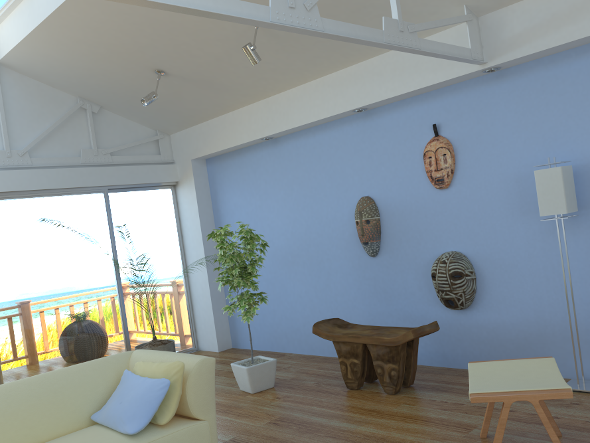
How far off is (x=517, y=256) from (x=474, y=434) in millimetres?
1448

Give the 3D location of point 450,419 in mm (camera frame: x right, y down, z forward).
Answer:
(956, 1218, 3599)

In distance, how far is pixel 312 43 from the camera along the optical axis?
15.2ft

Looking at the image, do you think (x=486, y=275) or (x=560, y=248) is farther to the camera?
(x=486, y=275)

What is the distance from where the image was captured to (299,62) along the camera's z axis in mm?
4954

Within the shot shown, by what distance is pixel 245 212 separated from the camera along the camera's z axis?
6378 mm

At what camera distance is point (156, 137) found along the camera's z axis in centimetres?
677

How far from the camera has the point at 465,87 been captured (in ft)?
14.4

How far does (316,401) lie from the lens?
171 inches

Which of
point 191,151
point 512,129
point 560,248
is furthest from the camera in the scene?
point 191,151

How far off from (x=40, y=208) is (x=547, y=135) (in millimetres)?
4619

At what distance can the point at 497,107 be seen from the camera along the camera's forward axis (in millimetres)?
4239

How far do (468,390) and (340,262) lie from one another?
69.3 inches

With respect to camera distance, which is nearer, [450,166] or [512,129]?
[512,129]

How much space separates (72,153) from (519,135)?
4371mm

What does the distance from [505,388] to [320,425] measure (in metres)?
1.42

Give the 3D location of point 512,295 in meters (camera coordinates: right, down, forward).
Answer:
(1.59, 0.54, 4.29)

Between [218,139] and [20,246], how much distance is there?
2220 millimetres

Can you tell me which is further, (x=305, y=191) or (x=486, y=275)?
(x=305, y=191)

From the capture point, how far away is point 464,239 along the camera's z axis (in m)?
4.52

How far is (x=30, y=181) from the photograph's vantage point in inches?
225

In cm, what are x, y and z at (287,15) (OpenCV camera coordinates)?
(-3, -96, 277)

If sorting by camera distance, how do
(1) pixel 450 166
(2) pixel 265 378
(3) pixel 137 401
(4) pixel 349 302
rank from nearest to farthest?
(3) pixel 137 401, (1) pixel 450 166, (2) pixel 265 378, (4) pixel 349 302
